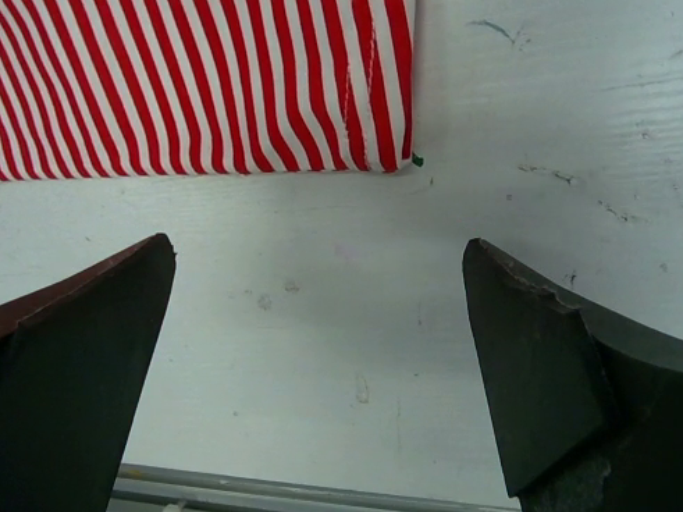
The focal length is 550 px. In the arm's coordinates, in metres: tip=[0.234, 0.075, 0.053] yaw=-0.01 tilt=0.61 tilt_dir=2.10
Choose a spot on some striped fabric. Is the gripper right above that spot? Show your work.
Striped fabric: pixel (127, 10)
Where the gripper would land: (363, 198)
Offset right in the picture ≈ -0.086 m
Offset up in the picture ≈ 0.059 m
Picture right, in the arm's axes = (cos(yaw), sin(yaw)) = (cos(-0.01), sin(-0.01)) = (1.000, -0.010)
Picture up, in the arm's axes = (-sin(yaw), cos(yaw)) = (0.010, 1.000)
Move = offset right × picture right + offset up × picture up = -0.086 × (1.000, -0.010) + 0.059 × (0.010, 1.000) = (-0.085, 0.060) m
Target = tip + move = (0.234, 0.075) + (-0.085, 0.060) = (0.149, 0.135) m
Length of the move = √((-0.085)² + 0.060²) = 0.104 m
Lined up (within 0.02 m)? 0.104 ≥ 0.02, so no
